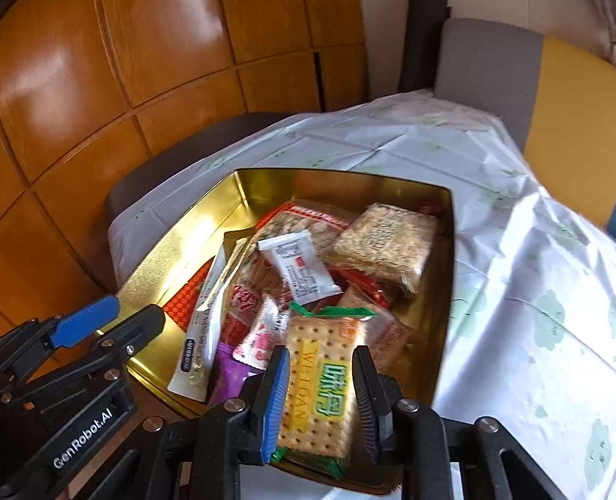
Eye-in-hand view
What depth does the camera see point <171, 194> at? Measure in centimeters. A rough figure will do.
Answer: About 46cm.
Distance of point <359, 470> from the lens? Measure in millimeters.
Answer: It's about 125mm away.
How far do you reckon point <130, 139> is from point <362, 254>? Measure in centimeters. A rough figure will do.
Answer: 81cm
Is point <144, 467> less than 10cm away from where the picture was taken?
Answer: yes
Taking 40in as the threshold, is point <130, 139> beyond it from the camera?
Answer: no
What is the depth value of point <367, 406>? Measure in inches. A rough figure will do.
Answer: Around 3in.
